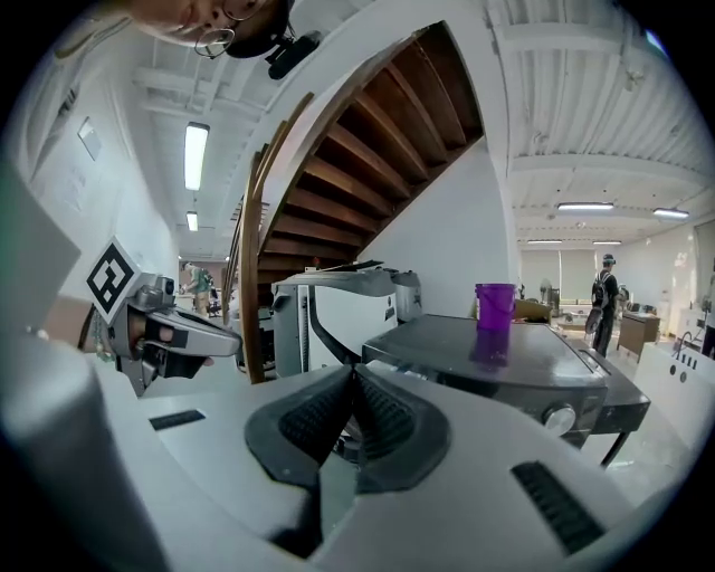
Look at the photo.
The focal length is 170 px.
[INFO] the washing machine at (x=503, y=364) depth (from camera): 11.2 in
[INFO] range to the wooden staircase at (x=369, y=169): 48.7 in
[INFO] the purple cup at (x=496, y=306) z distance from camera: 20.3 in
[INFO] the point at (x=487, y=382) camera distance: 9.5 in
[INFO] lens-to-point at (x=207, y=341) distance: 5.4 in
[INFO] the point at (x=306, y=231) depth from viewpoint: 60.8 in
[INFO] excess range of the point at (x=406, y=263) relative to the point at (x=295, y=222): 15.5 in
